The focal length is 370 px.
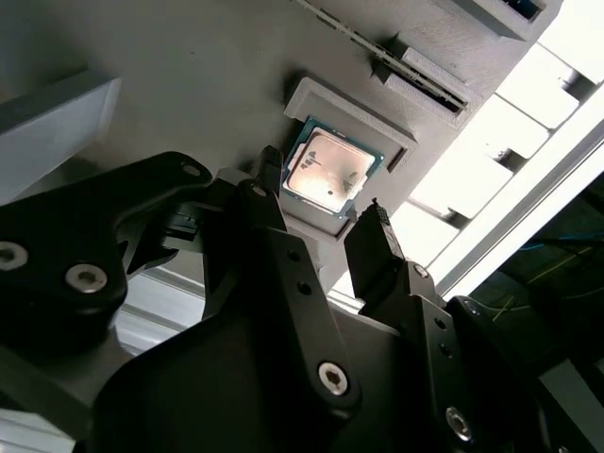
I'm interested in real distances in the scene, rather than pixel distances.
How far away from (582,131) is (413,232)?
0.09 m

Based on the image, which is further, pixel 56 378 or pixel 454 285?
pixel 454 285

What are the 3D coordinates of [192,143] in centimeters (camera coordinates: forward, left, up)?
(17.5, 5.1, 3.8)

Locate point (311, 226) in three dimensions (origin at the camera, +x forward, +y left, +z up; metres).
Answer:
(0.186, -0.005, -0.001)

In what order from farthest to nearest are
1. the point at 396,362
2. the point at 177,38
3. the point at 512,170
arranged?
the point at 512,170 > the point at 177,38 > the point at 396,362

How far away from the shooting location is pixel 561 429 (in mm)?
80

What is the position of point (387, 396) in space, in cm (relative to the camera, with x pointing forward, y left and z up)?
(7.2, -1.7, -3.4)

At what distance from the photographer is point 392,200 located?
18.8 centimetres

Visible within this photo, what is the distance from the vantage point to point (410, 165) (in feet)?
0.58

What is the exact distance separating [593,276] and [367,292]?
4.974 ft

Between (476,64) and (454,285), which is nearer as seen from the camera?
(476,64)

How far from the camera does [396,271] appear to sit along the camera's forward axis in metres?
0.13

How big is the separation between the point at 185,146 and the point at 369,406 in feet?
0.47

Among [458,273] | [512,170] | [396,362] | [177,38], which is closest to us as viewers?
[396,362]

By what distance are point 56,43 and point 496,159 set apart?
205 mm

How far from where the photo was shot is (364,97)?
160 mm

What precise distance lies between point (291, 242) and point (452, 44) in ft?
0.37

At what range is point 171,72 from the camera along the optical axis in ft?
0.52

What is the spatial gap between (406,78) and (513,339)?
162.4 centimetres

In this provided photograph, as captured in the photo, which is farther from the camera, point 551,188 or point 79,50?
point 551,188

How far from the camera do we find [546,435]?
0.08m

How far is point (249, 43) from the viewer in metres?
0.15

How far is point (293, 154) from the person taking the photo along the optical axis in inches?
6.48
